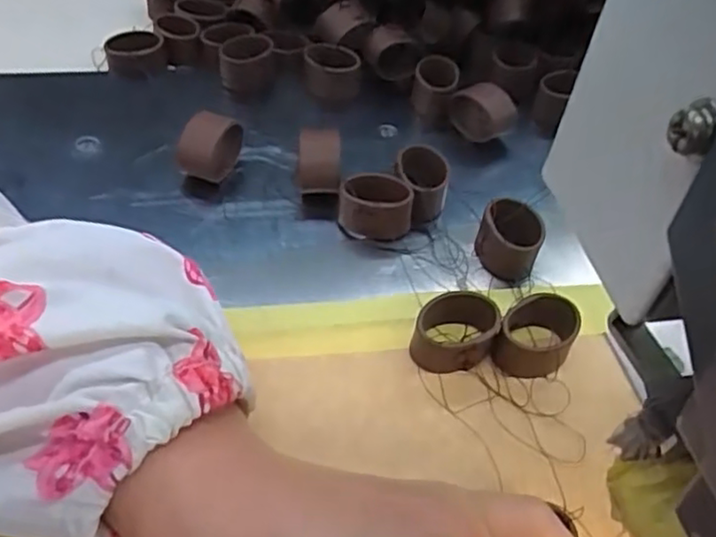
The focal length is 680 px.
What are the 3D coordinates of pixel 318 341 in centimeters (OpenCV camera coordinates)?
(-1.5, 2.7, 25.1)

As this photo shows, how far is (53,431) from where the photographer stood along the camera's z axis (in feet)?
0.54

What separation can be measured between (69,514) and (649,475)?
0.13 meters

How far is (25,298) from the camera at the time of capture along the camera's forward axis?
0.17 metres

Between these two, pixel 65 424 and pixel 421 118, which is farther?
pixel 421 118

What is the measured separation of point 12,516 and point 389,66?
11.35 inches

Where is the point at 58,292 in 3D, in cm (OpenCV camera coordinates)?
(-7.7, 0.6, 17.4)

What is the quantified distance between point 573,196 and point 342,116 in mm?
215

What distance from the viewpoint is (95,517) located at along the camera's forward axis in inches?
6.41

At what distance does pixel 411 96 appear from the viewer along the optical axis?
1.191ft

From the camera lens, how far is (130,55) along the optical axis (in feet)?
1.21

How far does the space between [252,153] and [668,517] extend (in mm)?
245

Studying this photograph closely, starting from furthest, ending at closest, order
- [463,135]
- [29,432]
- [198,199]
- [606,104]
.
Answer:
1. [463,135]
2. [198,199]
3. [29,432]
4. [606,104]

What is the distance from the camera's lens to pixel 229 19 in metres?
0.39

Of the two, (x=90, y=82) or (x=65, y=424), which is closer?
(x=65, y=424)

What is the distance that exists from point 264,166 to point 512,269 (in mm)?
127

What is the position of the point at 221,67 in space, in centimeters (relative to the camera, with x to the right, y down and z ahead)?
(-7.3, -10.7, 35.9)

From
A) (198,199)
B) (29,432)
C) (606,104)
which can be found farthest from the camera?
(198,199)

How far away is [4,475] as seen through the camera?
0.530 feet

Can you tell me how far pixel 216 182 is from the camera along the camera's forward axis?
301mm

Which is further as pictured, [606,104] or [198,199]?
[198,199]

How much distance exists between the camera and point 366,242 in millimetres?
290

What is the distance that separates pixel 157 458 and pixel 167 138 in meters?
0.20
